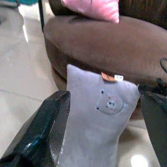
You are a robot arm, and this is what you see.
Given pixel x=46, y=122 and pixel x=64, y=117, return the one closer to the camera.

pixel x=46, y=122

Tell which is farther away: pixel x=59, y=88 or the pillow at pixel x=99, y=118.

pixel x=59, y=88

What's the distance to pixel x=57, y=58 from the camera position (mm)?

621 millimetres

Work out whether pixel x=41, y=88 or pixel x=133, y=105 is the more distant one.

pixel x=41, y=88

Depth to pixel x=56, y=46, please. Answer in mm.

580 millimetres

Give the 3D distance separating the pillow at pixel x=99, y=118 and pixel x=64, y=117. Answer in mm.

379 millimetres

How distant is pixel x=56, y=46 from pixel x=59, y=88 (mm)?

304 millimetres

